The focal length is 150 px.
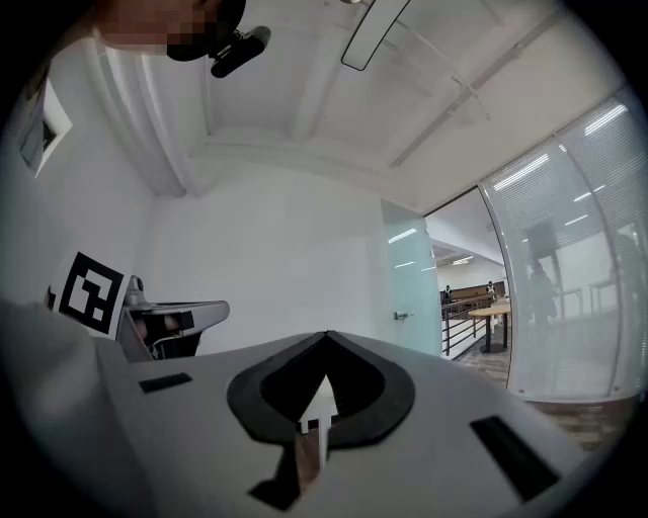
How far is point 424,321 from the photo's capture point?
1.519 m

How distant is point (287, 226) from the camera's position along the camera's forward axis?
1.330m

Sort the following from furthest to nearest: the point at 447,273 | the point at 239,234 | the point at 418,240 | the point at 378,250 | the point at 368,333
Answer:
1. the point at 447,273
2. the point at 418,240
3. the point at 378,250
4. the point at 368,333
5. the point at 239,234

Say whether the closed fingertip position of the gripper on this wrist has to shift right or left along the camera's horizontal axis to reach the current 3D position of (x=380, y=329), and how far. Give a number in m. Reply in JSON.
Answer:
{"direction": "right", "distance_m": 0.539}

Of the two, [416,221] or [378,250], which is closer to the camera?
[378,250]

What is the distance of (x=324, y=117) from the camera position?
65.41 inches

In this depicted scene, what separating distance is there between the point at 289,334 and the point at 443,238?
315.0 centimetres

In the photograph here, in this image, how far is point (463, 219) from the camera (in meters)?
3.131

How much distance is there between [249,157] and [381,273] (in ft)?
6.547

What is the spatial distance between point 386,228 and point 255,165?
1634 mm

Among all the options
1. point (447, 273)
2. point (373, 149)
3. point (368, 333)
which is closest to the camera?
point (368, 333)

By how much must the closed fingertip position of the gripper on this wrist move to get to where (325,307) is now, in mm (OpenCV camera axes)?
(3, 365, 1151)

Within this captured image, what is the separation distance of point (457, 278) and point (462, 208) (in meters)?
3.293

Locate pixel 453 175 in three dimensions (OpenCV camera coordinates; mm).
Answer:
(1669, -1083, 1518)

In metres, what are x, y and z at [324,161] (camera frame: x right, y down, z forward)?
(-0.020, -1.352, 1.932)

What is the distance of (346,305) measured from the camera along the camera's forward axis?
1326mm

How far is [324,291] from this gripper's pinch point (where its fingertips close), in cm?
120.7

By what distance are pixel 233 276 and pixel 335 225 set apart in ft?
3.410

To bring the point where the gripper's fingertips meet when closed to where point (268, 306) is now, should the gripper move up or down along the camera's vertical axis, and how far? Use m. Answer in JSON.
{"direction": "down", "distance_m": 0.319}

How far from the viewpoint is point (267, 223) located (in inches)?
50.23

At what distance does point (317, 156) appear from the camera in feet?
6.174

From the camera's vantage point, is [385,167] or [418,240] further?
[385,167]

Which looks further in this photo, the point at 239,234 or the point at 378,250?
the point at 378,250

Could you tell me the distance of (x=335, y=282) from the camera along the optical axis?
4.428 feet

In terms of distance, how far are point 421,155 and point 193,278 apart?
3307 mm

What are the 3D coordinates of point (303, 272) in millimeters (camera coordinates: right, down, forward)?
(-191, 125, 1271)

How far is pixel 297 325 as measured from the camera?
1.139 meters
